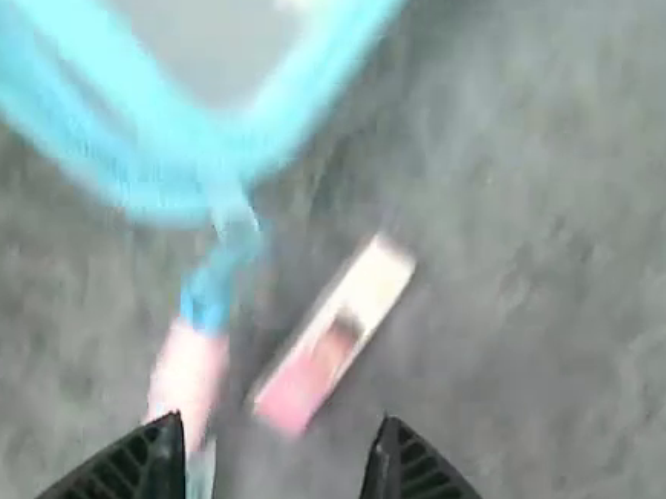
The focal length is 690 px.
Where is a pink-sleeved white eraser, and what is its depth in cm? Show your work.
Pixel: (349, 309)
Edge pixels: (268, 422), (396, 246)
Apparent size = sqrt((396 - 268)^2 + (422 - 246)^2) = 218 px
Actual size ≈ 6.2 cm
Distance from the camera = focal length * actual size / apparent size = 690 * 6.2 / 218 = 19.6 cm
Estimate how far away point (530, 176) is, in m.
0.213
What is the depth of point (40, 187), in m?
0.199
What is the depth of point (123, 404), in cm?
20.7
